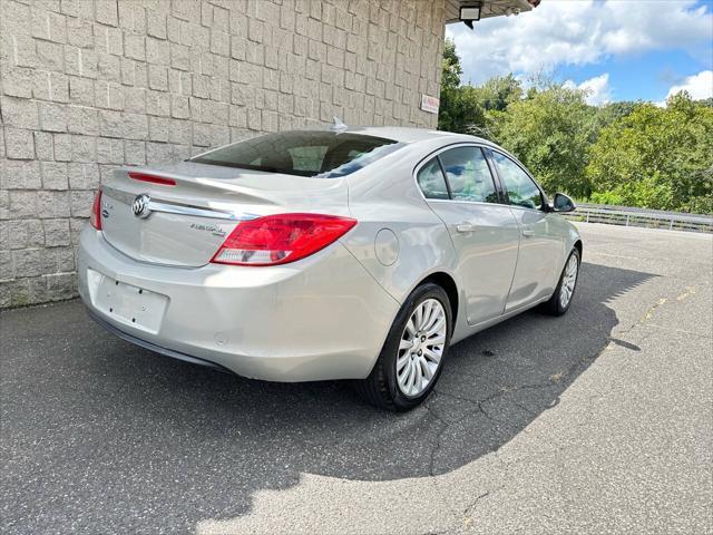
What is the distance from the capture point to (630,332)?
5.01 m

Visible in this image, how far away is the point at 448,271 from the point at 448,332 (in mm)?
396

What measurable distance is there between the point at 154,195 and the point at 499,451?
213 centimetres

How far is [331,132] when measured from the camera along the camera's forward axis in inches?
142

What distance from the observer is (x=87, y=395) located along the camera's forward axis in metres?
2.94

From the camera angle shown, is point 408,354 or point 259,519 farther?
point 408,354

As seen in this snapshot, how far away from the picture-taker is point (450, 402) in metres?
3.19

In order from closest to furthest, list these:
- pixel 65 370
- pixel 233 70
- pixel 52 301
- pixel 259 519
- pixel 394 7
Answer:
pixel 259 519
pixel 65 370
pixel 52 301
pixel 233 70
pixel 394 7

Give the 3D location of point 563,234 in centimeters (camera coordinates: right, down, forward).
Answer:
(188, -30, 485)

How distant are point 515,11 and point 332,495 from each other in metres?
9.16

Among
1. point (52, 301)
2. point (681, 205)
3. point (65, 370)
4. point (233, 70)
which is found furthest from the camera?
point (681, 205)

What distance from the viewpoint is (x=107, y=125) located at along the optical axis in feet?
15.5

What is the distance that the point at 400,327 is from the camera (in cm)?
274

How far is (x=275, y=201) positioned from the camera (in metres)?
2.34

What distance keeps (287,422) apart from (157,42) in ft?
13.0

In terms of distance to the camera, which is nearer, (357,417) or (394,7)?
(357,417)

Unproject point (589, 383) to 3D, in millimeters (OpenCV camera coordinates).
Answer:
(1599, 798, 3646)

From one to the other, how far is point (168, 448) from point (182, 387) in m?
0.64

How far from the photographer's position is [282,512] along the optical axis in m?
2.12

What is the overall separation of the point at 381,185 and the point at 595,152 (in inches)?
1621

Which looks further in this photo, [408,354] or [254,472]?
[408,354]

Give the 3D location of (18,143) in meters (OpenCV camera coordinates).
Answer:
(-2.67, -0.98, 4.20)

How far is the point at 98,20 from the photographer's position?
4523 mm
